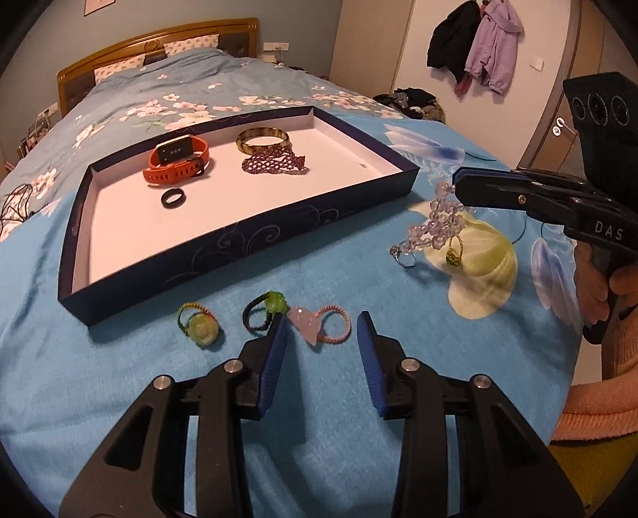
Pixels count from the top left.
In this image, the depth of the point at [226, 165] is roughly 22 cm.
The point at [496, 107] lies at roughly 101 cm from the camera.
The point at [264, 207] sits 19 cm from the camera.
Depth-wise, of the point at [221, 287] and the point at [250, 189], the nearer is the point at [221, 287].
